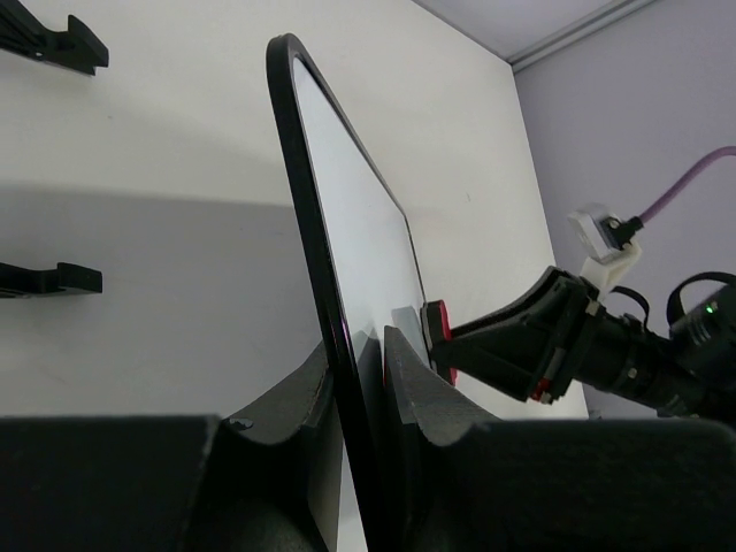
(1) How far is pixel [350, 375] from me, looking through this camera? No need to be exact.
Solution: 10 cm
(2) Tell me how far into the scene pixel [449, 291] sits, measured from the camera. No need to be exact.
Solution: 56 cm
(3) Say the depth of pixel [405, 56]. No need to be exact.
Solution: 60 cm
(4) Answer this for the image: pixel [588, 359] closer to the camera than pixel [59, 236]? (Y/N)
Solution: N
(5) how much further is pixel [346, 70] than pixel [38, 281] from the cam
No need to be exact.
Solution: 26 cm
(6) Estimate the real-world distance between pixel [59, 236] and pixel [449, 291]. No need to be exact.
Solution: 41 cm
